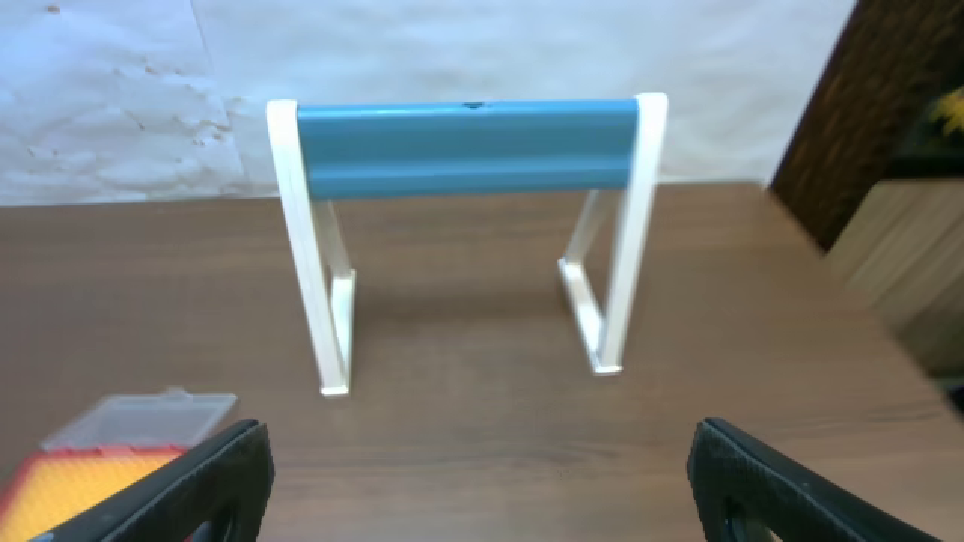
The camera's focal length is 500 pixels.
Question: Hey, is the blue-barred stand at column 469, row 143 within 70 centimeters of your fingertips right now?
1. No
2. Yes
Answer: 2. Yes

